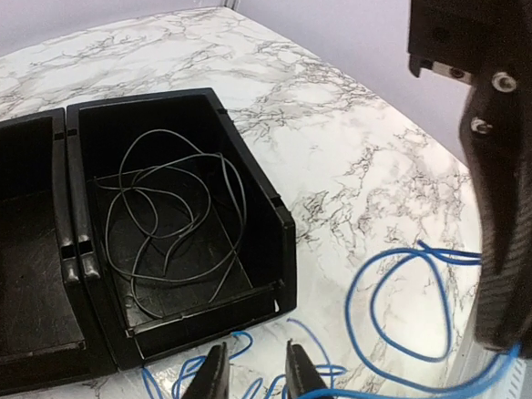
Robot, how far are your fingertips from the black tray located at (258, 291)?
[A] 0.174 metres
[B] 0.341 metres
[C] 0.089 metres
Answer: [C] 0.089 metres
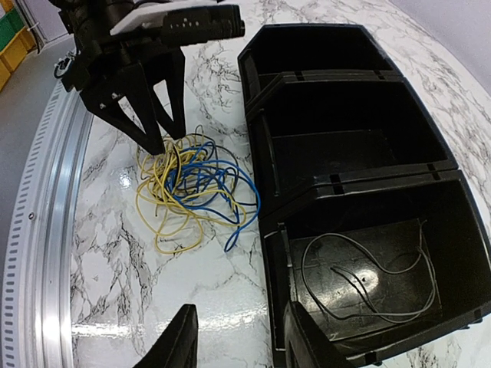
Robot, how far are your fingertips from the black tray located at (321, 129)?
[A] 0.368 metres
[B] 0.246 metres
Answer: [B] 0.246 metres
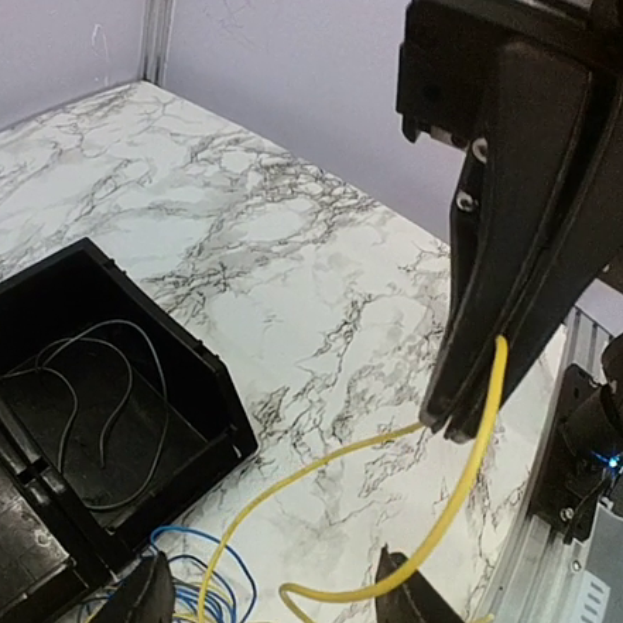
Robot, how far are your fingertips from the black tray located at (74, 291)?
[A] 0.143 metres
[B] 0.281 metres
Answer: [B] 0.281 metres
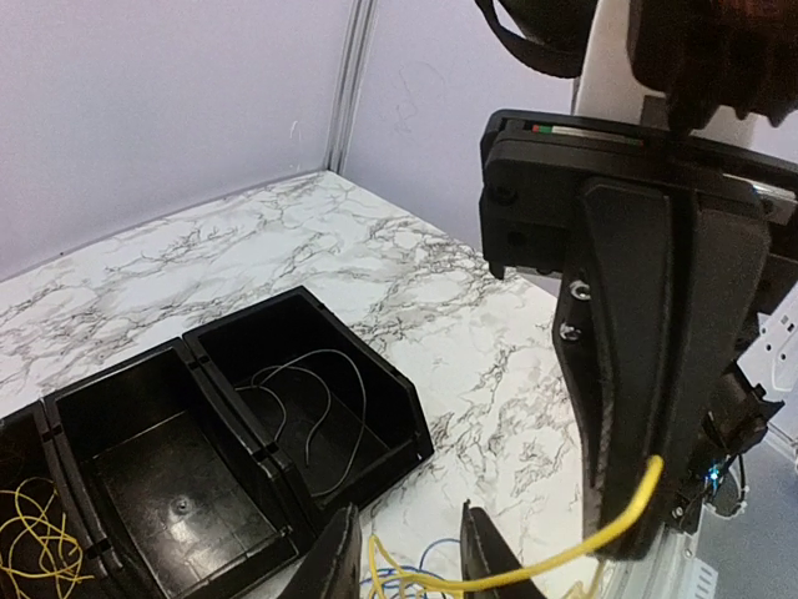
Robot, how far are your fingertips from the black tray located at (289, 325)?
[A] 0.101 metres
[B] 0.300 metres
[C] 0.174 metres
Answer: [B] 0.300 metres
